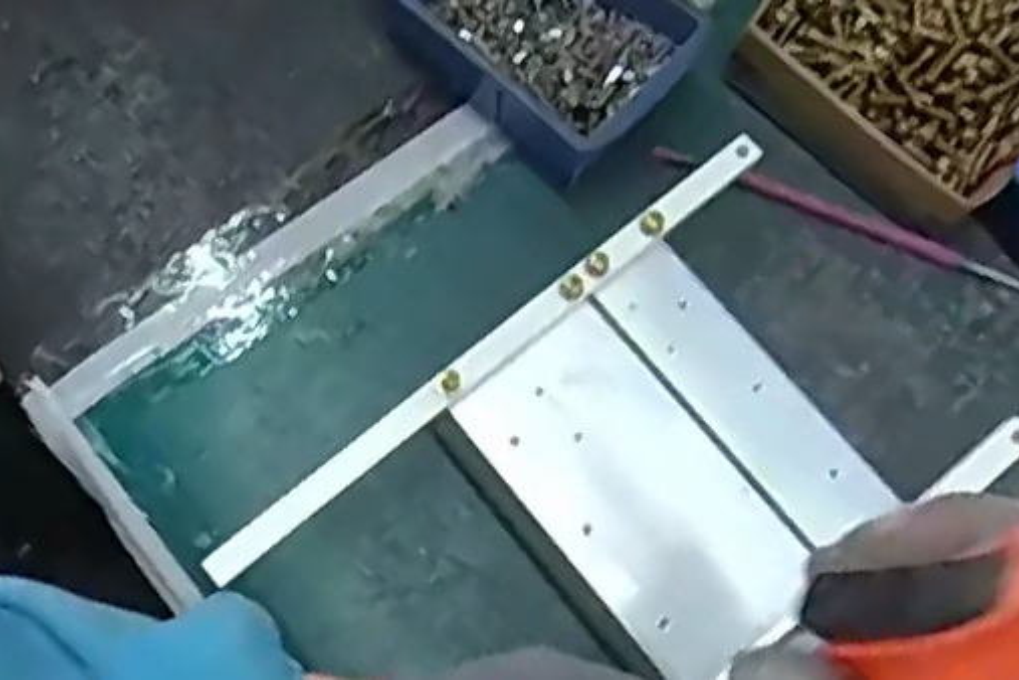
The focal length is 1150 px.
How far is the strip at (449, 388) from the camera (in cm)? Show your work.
Edge pixels: (209, 579), (755, 141)
Physical size ≈ 28.6 cm
Apparent size = √((755 − 209)² + (579 − 141)²) = 700 px
Distance = focal length × physical size ÷ apparent size = 1150 × 28.6 ÷ 700 = 47.0 cm
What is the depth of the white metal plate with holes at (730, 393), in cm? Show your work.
Edge pixels: (628, 266), (856, 523)
Physical size ≈ 14.2 cm
Apparent size = √((856 − 628)² + (523 − 266)²) = 344 px
Distance = focal length × physical size ÷ apparent size = 1150 × 14.2 ÷ 344 = 47.5 cm
